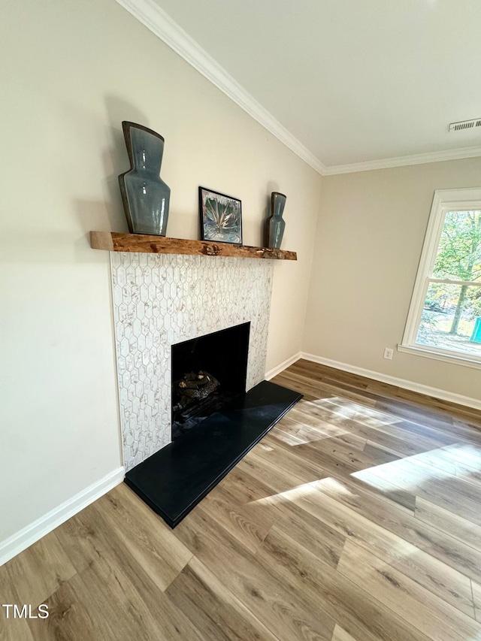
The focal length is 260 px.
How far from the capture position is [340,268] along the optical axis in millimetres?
3104

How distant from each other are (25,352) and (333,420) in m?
2.17

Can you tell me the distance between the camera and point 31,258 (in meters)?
1.01

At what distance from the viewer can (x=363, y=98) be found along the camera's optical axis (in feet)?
5.57

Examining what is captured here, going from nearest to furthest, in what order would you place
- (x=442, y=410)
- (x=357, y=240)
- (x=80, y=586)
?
1. (x=80, y=586)
2. (x=442, y=410)
3. (x=357, y=240)

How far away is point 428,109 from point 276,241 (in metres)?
1.35

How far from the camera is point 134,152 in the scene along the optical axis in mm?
1115

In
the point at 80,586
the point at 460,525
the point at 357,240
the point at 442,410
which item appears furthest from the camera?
the point at 357,240

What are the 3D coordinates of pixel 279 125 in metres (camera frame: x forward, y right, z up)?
(2.10, 0.32, 1.60)

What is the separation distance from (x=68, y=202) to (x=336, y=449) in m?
2.18

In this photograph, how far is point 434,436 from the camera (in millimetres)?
2084

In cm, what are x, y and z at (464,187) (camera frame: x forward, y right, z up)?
(236, 206, 123)

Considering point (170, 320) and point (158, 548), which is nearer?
point (158, 548)

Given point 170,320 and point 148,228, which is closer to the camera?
point 148,228

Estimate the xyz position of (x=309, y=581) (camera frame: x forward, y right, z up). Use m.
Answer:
(1.10, 0.30, -1.12)

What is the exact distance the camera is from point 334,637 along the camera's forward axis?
94 centimetres

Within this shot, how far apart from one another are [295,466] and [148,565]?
977 millimetres

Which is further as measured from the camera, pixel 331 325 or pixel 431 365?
pixel 331 325

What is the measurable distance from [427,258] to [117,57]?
9.54 feet

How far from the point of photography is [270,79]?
159cm

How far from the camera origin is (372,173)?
9.00ft

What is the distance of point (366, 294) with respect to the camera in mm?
2977

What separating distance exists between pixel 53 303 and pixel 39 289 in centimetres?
7
